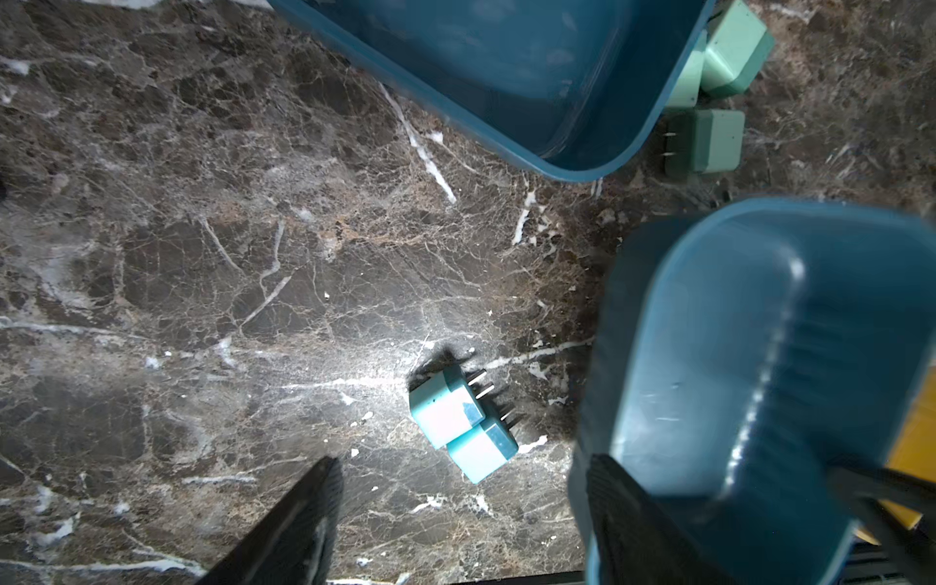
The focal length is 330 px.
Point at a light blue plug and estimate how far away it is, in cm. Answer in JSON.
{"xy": [482, 449], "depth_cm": 24.8}
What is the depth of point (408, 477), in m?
0.271
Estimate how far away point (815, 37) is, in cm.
26.8
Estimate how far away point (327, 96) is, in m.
0.201
